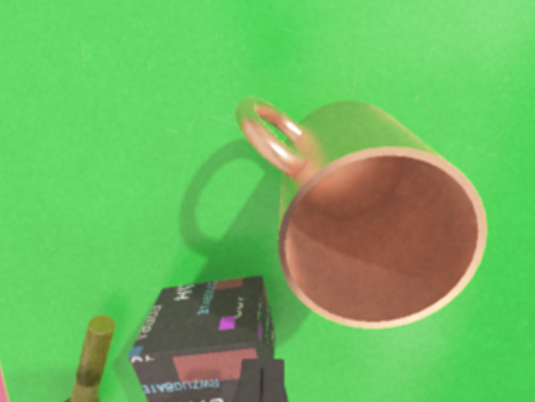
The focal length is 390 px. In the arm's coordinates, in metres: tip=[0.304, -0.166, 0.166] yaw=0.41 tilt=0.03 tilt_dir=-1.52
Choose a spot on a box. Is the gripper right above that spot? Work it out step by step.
Box: pixel (201, 345)
Where the gripper would land: (274, 233)
Offset right in the image: about -0.041 m
Offset up in the image: about -0.040 m
Image right, in the arm's axes = (cos(yaw), sin(yaw)) = (cos(0.41), sin(0.41)) = (0.917, 0.399)
Image up, in the arm's axes = (-sin(yaw), cos(yaw)) = (-0.399, 0.917)
Move = offset right * image right + offset up * image up = -0.041 * (0.917, 0.399) + (-0.040) * (-0.399, 0.917) = (-0.022, -0.053) m
Target = tip + move = (0.304, -0.166) + (-0.022, -0.053) = (0.282, -0.219) m
Length of the move = sqrt((-0.022)^2 + (-0.053)^2) = 0.057 m
Lined up (within 0.02 m)? 0.057 >= 0.02, so no
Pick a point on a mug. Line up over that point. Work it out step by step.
Mug: pixel (366, 213)
Where the gripper would land: (274, 233)
Offset right in the image: about 0.063 m
Offset up in the image: about 0.016 m
Image right, in the arm's axes = (cos(yaw), sin(yaw)) = (cos(0.41), sin(0.41)) = (0.917, 0.399)
Image up, in the arm's axes = (-sin(yaw), cos(yaw)) = (-0.399, 0.917)
Move = offset right * image right + offset up * image up = 0.063 * (0.917, 0.399) + 0.016 * (-0.399, 0.917) = (0.051, 0.040) m
Target = tip + move = (0.304, -0.166) + (0.051, 0.040) = (0.355, -0.126) m
Length of the move = sqrt(0.051^2 + 0.040^2) = 0.065 m
Lined up before the move (within 0.02 m)? 0.065 >= 0.02, so no
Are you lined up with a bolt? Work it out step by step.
Bolt: pixel (87, 381)
Where the gripper would land: (274, 233)
Offset right in the image: about -0.149 m
Offset up in the image: about -0.120 m
Image right, in the arm's axes = (cos(yaw), sin(yaw)) = (cos(0.41), sin(0.41)) = (0.917, 0.399)
Image up, in the arm's axes = (-sin(yaw), cos(yaw)) = (-0.399, 0.917)
Move = offset right * image right + offset up * image up = -0.149 * (0.917, 0.399) + (-0.120) * (-0.399, 0.917) = (-0.089, -0.169) m
Target = tip + move = (0.304, -0.166) + (-0.089, -0.169) = (0.215, -0.335) m
Length of the move = sqrt((-0.089)^2 + (-0.169)^2) = 0.191 m
Lined up (within 0.02 m)? 0.191 >= 0.02, so no
